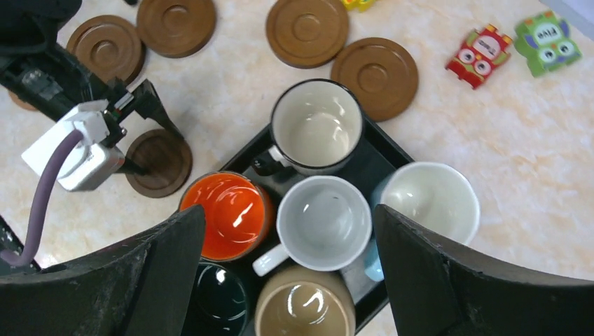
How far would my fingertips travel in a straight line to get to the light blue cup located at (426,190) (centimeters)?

19.3 cm

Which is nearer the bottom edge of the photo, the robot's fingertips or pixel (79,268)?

pixel (79,268)

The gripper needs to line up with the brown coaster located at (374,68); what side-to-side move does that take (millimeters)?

103 mm right

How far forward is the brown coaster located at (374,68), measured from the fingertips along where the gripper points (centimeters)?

26.6 cm

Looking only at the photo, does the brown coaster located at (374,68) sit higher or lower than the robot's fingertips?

higher

